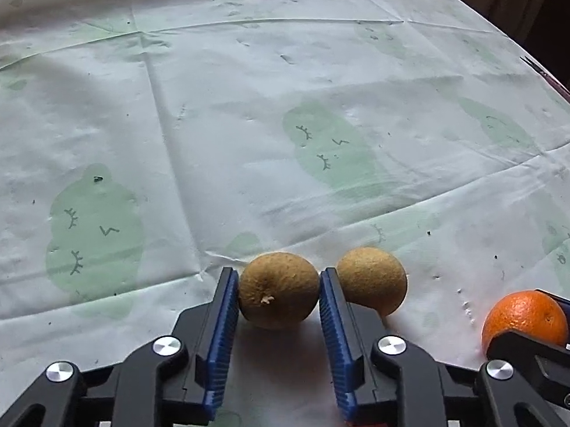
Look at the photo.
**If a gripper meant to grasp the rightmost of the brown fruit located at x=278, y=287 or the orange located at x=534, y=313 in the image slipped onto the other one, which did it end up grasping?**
the brown fruit

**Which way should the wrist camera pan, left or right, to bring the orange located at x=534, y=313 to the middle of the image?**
right

